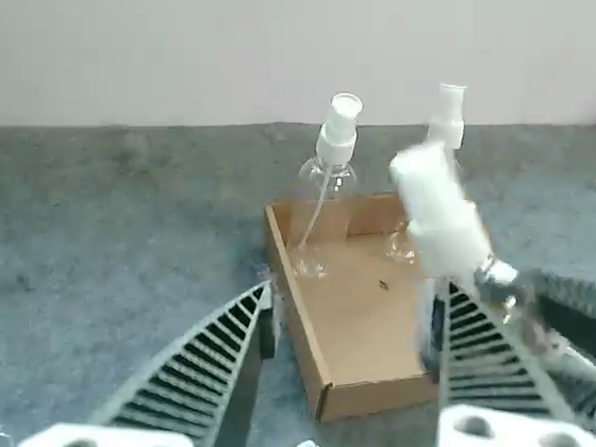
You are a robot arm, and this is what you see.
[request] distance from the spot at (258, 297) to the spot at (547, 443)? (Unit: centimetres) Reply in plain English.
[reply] Close to 7.1 centimeters.
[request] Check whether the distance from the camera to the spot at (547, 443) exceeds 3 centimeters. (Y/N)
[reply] Y
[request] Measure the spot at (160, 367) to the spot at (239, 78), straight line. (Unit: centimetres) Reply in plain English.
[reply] My estimate is 41.8 centimeters.
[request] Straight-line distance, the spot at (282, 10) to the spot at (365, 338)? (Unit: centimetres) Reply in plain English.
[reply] The distance is about 30.1 centimeters.
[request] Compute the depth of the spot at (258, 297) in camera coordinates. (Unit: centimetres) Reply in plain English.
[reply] Maybe 12.4 centimeters.
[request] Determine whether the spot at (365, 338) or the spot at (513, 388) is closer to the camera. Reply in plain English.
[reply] The spot at (513, 388) is nearer the lens.
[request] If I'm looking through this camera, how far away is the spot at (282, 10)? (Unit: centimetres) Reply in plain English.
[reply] Estimated at 43.6 centimeters.
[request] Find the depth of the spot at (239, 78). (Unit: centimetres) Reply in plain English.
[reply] The spot at (239, 78) sits about 47.4 centimeters away.
